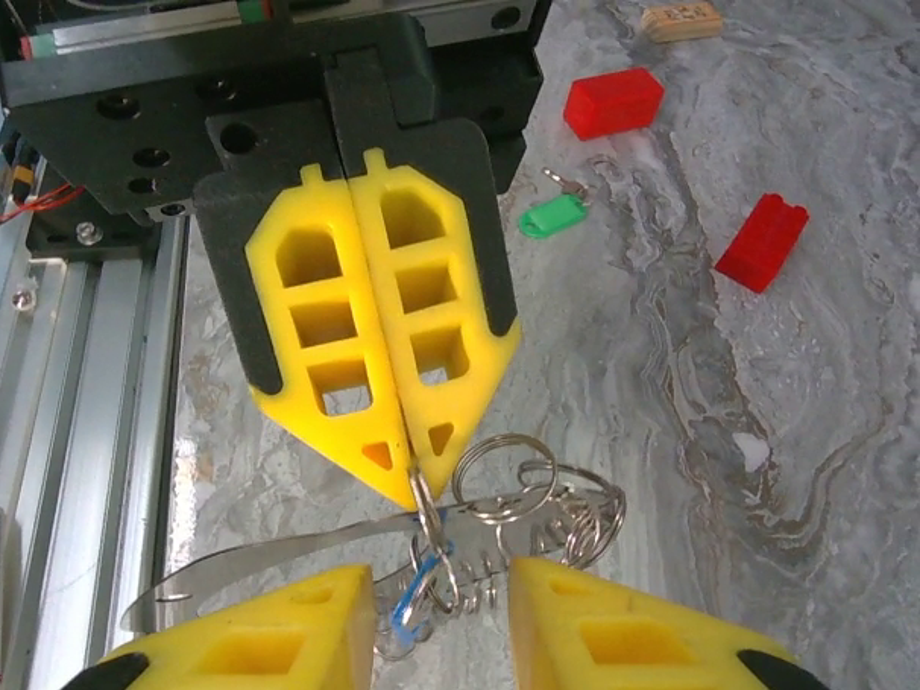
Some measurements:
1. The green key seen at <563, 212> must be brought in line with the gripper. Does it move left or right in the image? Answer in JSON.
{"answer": "left"}
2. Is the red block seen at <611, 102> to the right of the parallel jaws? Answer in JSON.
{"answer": true}
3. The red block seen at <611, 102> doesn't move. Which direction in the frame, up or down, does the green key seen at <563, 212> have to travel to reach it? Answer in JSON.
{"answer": "up"}
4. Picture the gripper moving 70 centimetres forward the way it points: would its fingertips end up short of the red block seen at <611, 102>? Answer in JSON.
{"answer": false}
